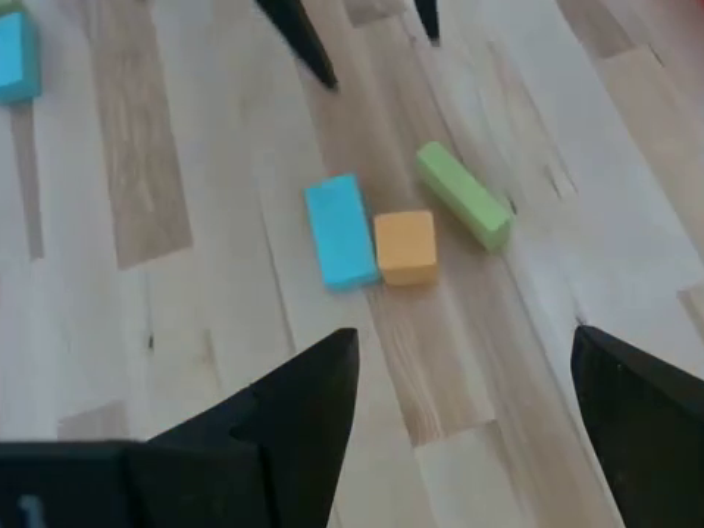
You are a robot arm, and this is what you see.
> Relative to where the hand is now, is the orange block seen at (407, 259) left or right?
Left.
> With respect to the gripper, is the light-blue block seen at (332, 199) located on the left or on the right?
Left.
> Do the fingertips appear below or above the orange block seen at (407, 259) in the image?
Below.
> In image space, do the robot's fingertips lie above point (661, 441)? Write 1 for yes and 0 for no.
1.
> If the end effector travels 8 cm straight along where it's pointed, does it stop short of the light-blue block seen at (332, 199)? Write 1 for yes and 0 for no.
1
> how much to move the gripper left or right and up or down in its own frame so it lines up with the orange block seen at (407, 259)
Left: 1.8 cm, down: 2.1 cm.
